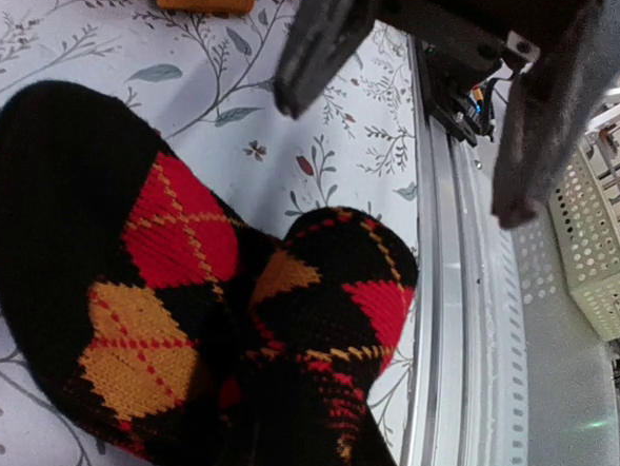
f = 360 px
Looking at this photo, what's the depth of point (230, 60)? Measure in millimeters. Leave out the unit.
161
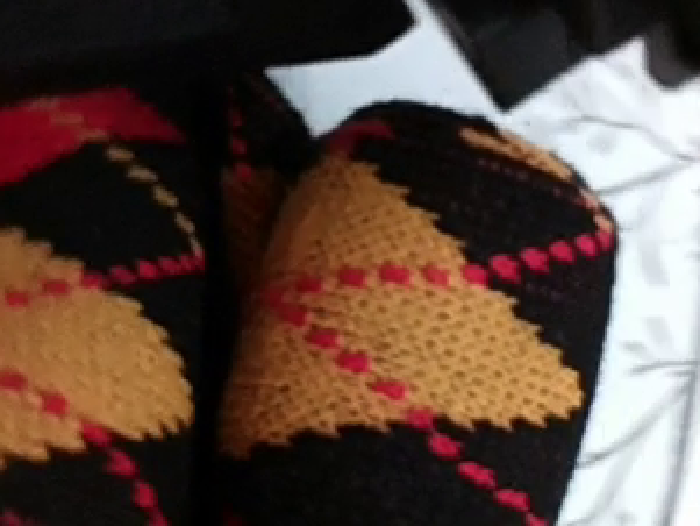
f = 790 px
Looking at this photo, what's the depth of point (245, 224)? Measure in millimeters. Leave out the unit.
93
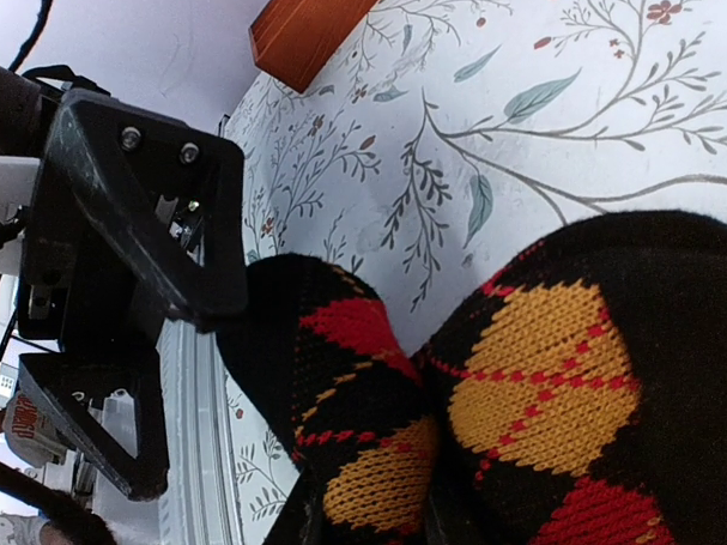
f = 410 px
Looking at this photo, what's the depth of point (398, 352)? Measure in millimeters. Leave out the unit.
91
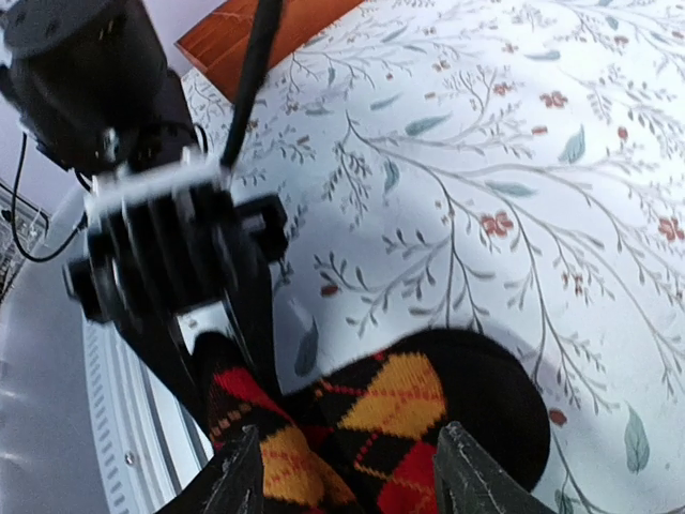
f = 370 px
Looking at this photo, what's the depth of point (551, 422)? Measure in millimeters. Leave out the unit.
114
